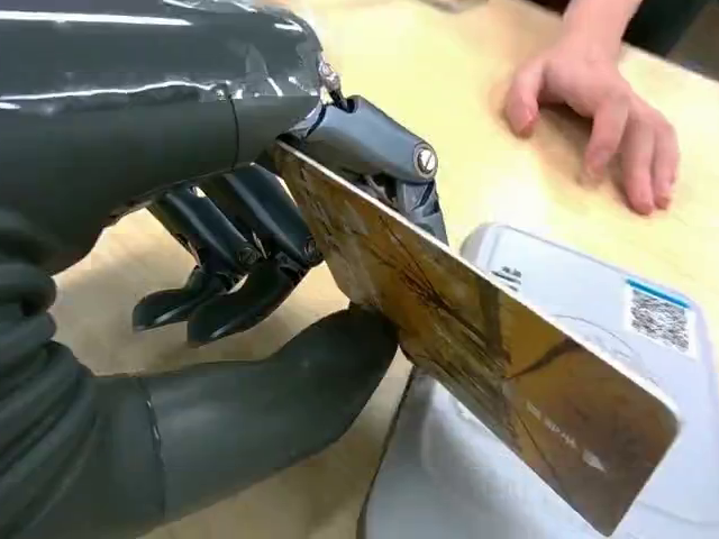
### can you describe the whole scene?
a black mechanical hand with jointed fingers grips a shiny brownish card with dark streaks on it. below the card is a pale, rounded device with a qr code sticker, sitting on a light wood table. a person's bare hand rests on the table in the upper right.

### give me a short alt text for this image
a dark robot hand holding a card next to a whitish device on a wooden table.

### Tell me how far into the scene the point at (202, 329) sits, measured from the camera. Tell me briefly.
The point at (202, 329) sits about 147 mm away.

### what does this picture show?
a black robotic hand is pinching a brown and gold card over a light wooden table, with a pale device and a person's hand nearby.

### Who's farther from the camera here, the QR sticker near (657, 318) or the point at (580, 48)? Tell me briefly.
The point at (580, 48) lies farther out.

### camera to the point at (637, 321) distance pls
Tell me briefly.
It's roughly 153 mm from the lens.

